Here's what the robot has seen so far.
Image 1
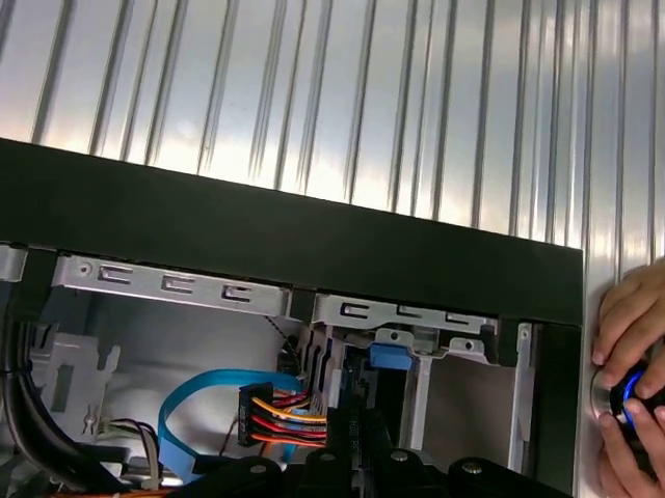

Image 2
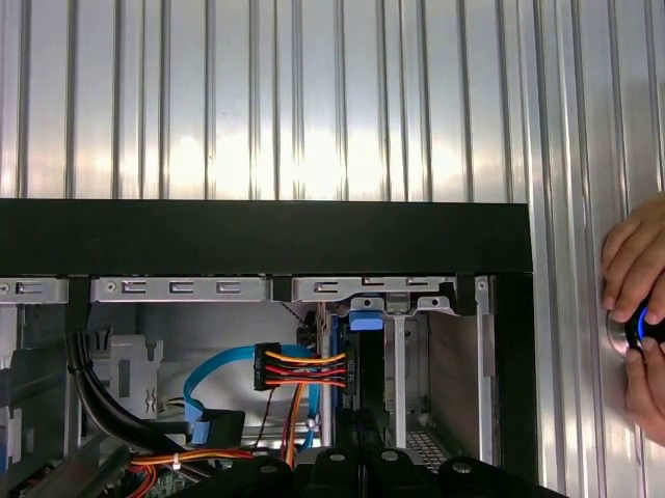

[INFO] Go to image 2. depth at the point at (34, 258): 18.6 cm
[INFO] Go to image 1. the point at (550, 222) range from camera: 39.1 cm
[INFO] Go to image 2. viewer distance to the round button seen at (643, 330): 36.8 cm
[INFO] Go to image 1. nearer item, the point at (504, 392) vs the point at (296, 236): The point at (296, 236)
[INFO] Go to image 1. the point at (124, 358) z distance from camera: 29.9 cm
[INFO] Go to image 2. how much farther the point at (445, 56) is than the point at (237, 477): 29.5 cm
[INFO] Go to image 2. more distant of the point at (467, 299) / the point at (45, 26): The point at (45, 26)
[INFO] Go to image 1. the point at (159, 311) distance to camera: 30.7 cm
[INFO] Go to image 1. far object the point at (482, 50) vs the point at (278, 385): The point at (482, 50)
